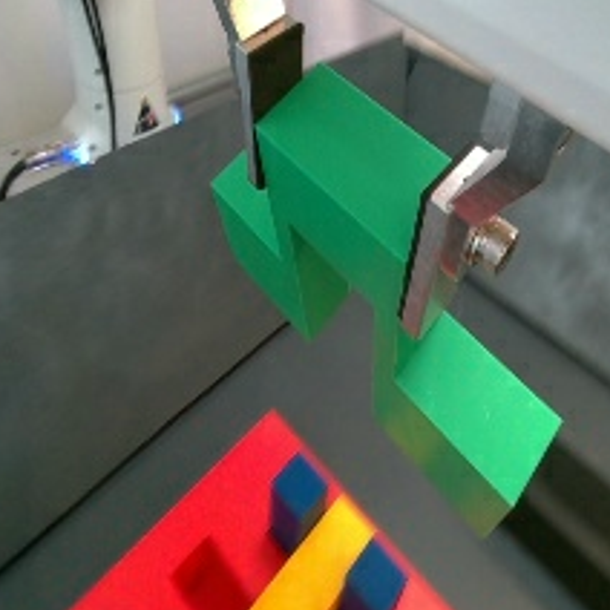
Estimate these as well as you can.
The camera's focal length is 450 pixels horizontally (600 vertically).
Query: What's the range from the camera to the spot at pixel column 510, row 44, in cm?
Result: The depth of the spot at pixel column 510, row 44 is 6.4 centimeters.
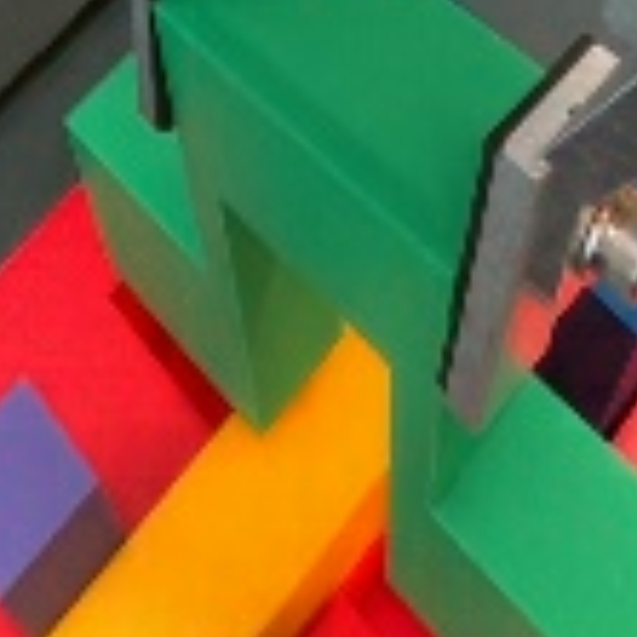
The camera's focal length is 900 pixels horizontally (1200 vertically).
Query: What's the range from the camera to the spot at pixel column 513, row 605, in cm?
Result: The depth of the spot at pixel column 513, row 605 is 16.8 centimeters.
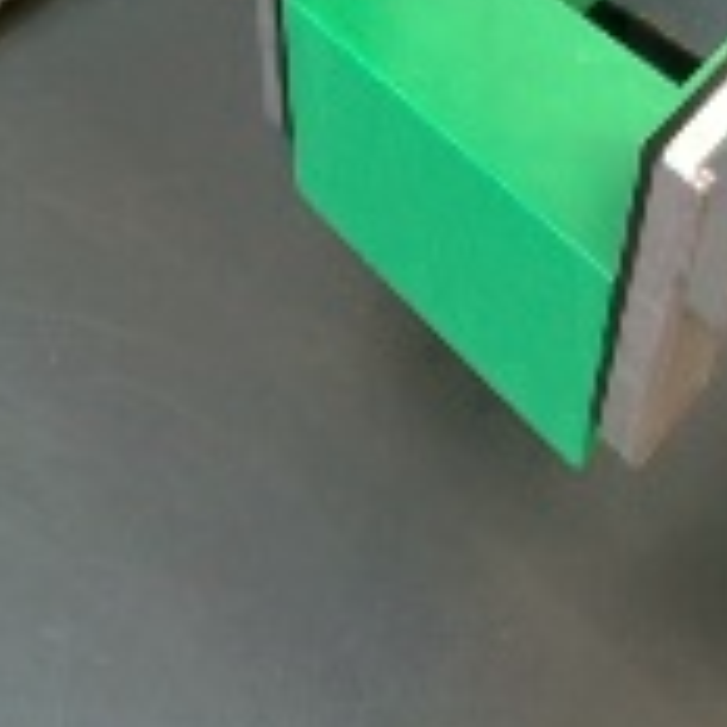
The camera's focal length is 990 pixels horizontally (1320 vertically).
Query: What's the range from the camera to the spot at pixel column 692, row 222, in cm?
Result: The depth of the spot at pixel column 692, row 222 is 11.0 centimeters.
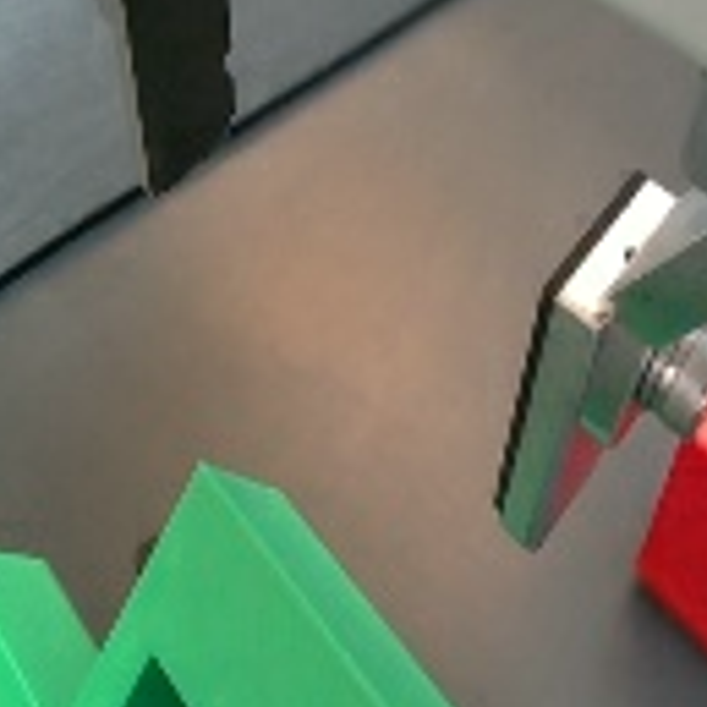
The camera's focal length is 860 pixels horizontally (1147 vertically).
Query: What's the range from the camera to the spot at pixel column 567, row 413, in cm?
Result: The depth of the spot at pixel column 567, row 413 is 12.5 centimeters.
